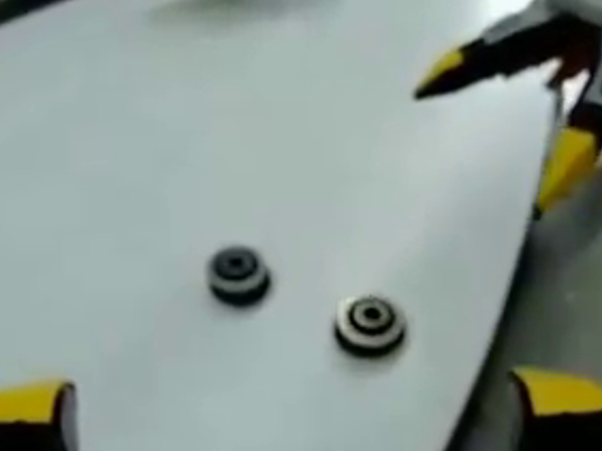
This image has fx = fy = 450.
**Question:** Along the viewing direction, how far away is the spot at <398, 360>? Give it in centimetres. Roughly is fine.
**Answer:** Roughly 27 centimetres.

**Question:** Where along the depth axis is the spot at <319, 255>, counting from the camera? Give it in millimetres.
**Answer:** Approximately 336 millimetres.

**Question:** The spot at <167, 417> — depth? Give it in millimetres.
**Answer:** 238 millimetres from the camera.

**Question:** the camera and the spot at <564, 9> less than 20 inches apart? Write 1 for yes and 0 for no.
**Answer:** 1

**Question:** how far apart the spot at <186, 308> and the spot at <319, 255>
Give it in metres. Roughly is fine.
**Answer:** 0.10 metres

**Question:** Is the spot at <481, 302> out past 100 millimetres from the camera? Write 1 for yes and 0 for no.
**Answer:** 1

